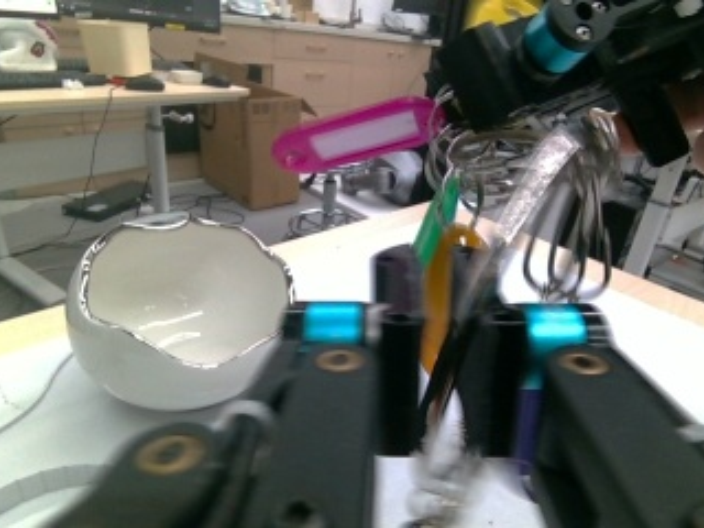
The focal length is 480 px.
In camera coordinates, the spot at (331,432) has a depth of 5.4cm.
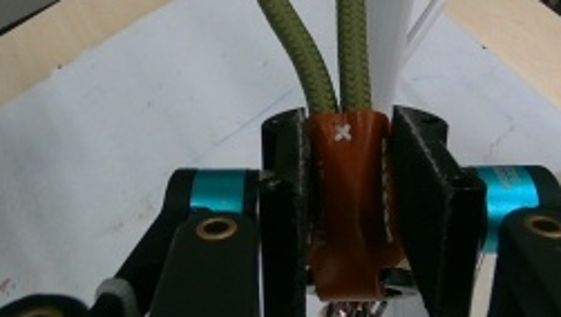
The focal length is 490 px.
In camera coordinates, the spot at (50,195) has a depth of 34.5cm.
